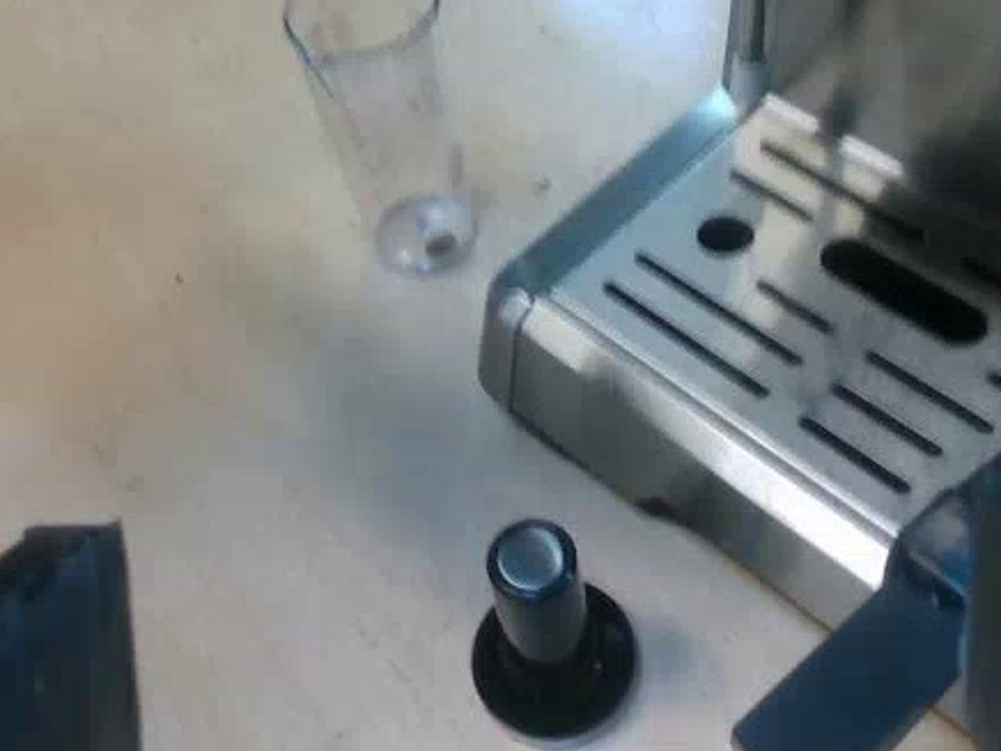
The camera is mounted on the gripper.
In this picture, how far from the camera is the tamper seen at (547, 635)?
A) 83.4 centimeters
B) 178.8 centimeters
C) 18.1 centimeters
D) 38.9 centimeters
D) 38.9 centimeters
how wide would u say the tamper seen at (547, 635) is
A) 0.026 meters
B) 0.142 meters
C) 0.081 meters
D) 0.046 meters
D) 0.046 meters
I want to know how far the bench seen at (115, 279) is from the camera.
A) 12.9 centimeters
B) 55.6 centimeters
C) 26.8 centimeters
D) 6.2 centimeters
B) 55.6 centimeters
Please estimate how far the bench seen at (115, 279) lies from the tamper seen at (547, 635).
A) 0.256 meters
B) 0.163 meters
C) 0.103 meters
A) 0.256 meters
